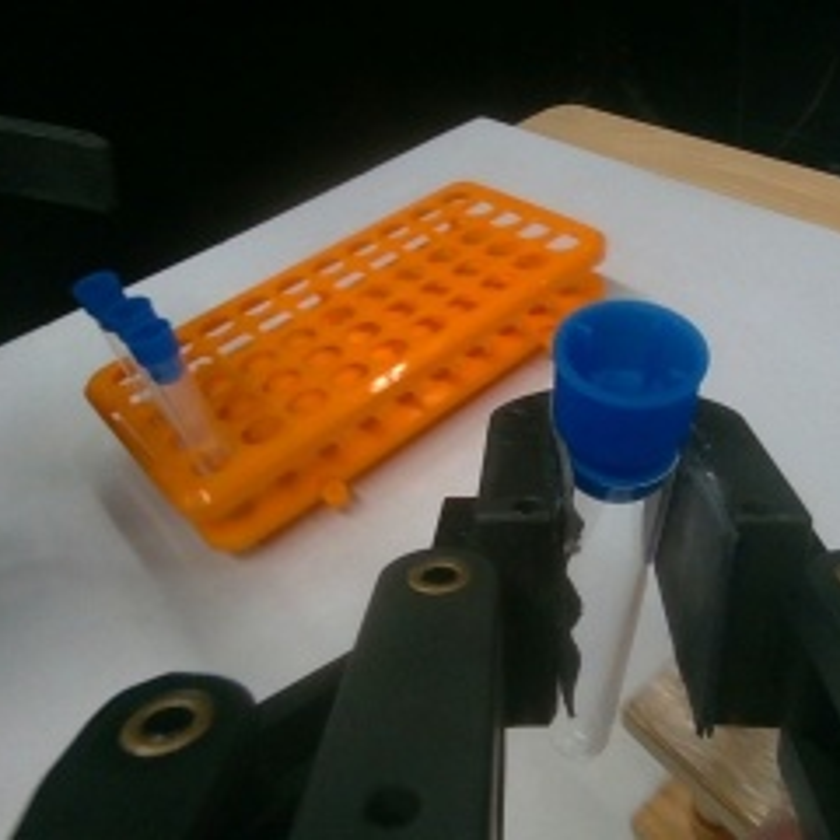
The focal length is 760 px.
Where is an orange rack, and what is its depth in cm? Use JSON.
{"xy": [358, 344], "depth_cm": 35.0}
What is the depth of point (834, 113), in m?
1.52
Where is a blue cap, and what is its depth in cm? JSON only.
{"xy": [631, 348], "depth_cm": 7.2}
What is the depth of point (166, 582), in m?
0.33
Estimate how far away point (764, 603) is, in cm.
7.5
